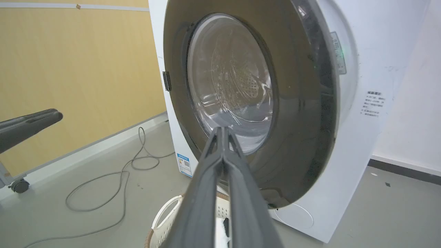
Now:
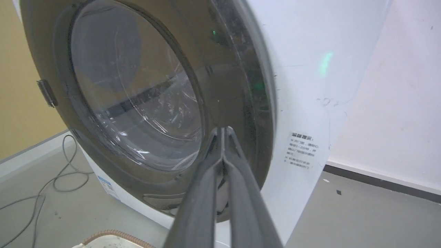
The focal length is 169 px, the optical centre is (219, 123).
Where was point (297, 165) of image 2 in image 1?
[370, 115]
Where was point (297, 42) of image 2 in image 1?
[373, 34]
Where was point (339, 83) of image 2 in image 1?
[399, 56]
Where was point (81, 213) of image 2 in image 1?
[159, 185]
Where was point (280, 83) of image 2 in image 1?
[361, 59]
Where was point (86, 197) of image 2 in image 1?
[160, 174]
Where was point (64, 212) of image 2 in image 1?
[145, 184]
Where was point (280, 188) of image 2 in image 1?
[354, 138]
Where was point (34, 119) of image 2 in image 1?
[117, 113]
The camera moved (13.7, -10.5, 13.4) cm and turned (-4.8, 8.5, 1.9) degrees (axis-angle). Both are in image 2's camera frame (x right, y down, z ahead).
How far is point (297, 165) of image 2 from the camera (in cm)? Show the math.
Same point in image 1: (370, 115)
Lens distortion: too large to triangulate
Depth: about 21.7 cm
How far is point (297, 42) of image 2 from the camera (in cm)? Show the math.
Same point in image 1: (373, 34)
Lens distortion: too large to triangulate
Depth: about 15.2 cm
